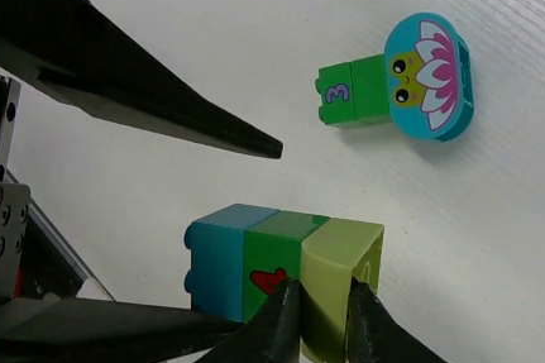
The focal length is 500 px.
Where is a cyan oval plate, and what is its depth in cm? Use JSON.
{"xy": [428, 71], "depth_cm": 24.7}
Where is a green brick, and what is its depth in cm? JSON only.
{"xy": [271, 242], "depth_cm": 15.1}
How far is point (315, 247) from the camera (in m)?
0.142
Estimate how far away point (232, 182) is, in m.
0.344
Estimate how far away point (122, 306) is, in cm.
16.7
